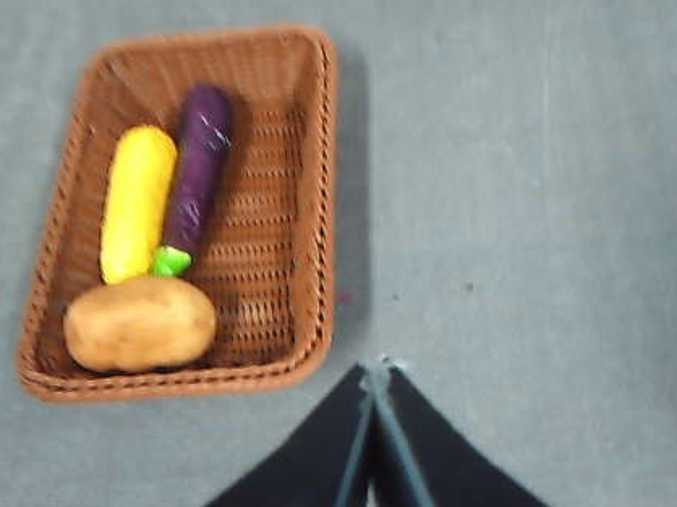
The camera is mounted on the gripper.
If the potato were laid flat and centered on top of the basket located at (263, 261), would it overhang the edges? no
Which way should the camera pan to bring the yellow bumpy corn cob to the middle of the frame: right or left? left
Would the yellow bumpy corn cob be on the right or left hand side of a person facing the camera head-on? right
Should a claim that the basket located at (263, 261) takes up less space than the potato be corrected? yes
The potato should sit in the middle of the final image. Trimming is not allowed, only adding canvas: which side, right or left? left
